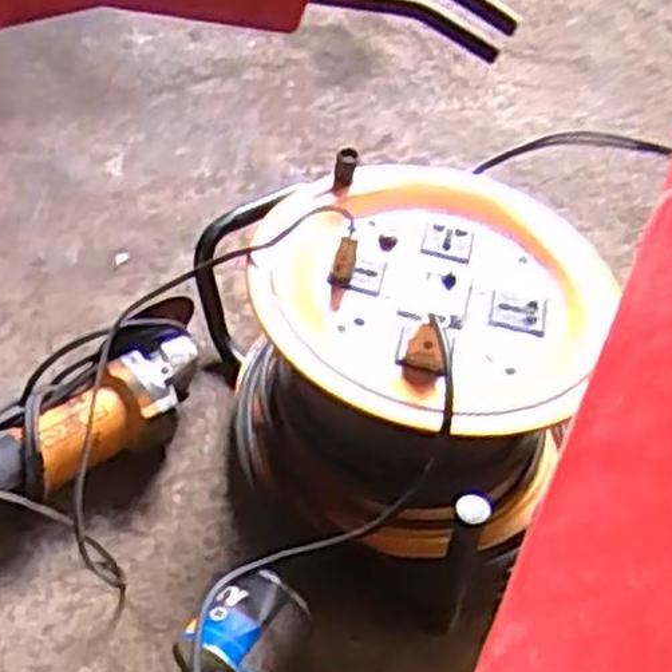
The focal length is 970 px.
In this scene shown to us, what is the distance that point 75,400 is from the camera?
30.29 inches

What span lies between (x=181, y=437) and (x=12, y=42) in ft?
2.282

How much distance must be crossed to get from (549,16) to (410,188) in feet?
2.607

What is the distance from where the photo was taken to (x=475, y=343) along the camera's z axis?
0.723 m

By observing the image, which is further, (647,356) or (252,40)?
(252,40)

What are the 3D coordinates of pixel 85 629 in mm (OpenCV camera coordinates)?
(-187, 219, 706)

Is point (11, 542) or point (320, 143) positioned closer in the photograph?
point (11, 542)

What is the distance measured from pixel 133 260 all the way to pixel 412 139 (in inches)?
17.03

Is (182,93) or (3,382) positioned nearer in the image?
(3,382)

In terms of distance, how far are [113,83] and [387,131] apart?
0.367 m

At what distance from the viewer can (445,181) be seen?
85.5cm

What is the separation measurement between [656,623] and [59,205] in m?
0.962

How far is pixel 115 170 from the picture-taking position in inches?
43.95

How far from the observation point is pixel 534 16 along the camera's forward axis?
1497 mm

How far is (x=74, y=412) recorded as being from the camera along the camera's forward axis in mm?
759

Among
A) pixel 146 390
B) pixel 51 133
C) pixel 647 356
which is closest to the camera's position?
pixel 647 356

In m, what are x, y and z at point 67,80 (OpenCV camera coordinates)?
(-0.349, -0.331, 1.255)

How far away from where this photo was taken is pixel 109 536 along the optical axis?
76.6cm

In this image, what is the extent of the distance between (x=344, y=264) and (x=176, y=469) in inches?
9.16

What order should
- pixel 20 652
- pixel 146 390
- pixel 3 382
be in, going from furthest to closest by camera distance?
1. pixel 3 382
2. pixel 146 390
3. pixel 20 652

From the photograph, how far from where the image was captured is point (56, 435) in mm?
747

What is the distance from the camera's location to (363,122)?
123.1 centimetres

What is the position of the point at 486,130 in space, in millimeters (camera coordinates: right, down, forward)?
(191, -262, 1262)
